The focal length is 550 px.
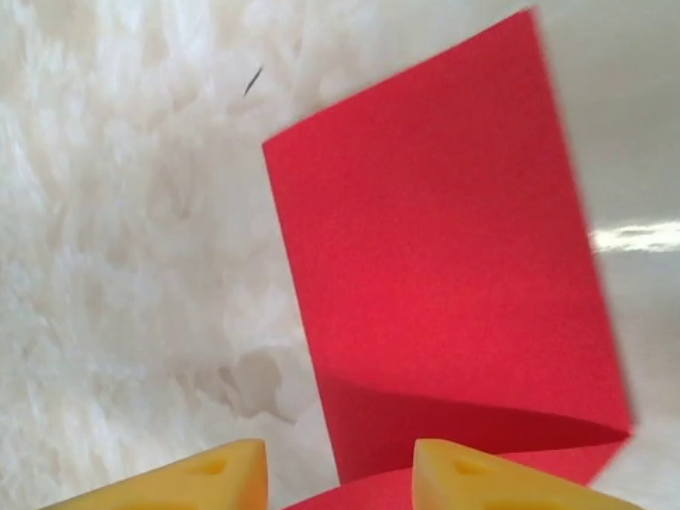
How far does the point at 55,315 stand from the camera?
338 millimetres

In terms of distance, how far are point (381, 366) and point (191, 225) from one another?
105 mm

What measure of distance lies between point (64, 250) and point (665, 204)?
30.5 centimetres

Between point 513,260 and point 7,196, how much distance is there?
1.188ft

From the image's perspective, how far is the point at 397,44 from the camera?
15.0 cm

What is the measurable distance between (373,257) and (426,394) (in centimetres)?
4.2

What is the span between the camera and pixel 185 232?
0.230 metres

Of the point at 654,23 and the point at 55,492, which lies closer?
the point at 654,23

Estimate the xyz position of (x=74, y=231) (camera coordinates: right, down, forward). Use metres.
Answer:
(-0.148, -0.013, 0.304)

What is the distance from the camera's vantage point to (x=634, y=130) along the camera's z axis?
11.3 centimetres

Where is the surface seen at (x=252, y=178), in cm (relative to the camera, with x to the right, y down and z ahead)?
(-3.1, -2.7, 19.7)

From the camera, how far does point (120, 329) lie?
11.05 inches

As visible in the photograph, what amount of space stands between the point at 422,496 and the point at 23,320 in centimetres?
37.9

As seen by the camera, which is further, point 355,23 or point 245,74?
point 245,74

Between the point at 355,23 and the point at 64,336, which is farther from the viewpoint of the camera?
the point at 64,336

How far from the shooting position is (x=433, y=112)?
0.145m

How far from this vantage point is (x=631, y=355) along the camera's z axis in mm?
119

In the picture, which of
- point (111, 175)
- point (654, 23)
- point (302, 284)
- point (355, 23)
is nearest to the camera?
point (654, 23)

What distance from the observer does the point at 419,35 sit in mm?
145

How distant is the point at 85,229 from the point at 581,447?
26.2 cm

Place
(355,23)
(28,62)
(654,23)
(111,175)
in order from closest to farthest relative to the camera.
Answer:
1. (654,23)
2. (355,23)
3. (111,175)
4. (28,62)

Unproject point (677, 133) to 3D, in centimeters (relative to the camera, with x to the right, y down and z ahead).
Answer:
(6.7, -2.4, 10.8)

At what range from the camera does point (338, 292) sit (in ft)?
0.572
